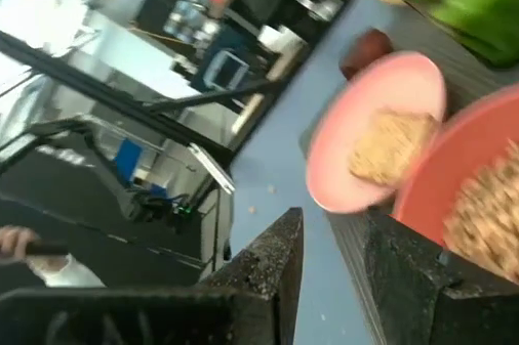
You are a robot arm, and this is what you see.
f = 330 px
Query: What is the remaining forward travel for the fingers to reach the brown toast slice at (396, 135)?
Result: 237 mm
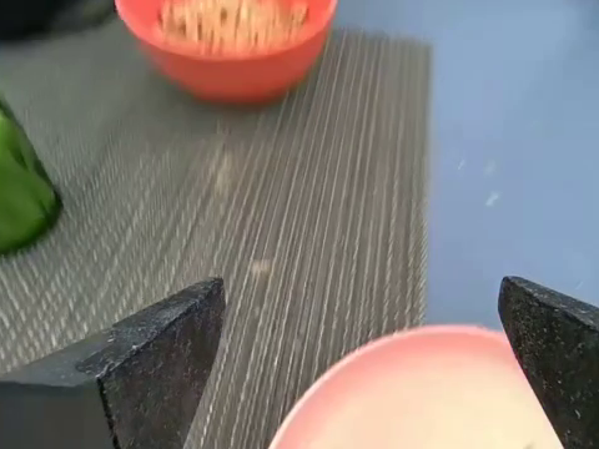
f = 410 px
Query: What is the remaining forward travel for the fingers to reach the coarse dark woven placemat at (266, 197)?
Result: 166 mm
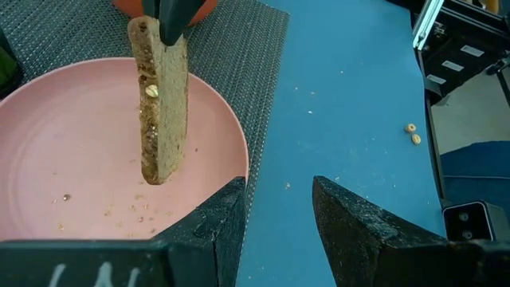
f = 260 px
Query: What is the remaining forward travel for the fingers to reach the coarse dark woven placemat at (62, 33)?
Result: 197 mm
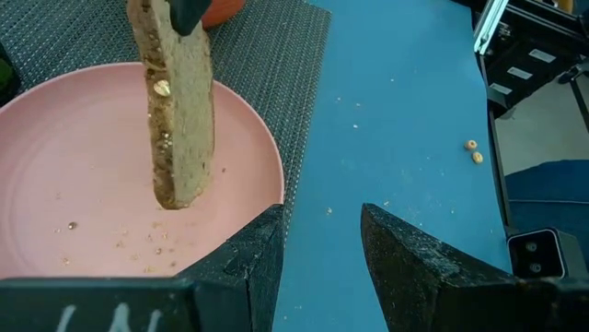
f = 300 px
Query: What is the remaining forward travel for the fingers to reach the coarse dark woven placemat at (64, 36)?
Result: 192 mm
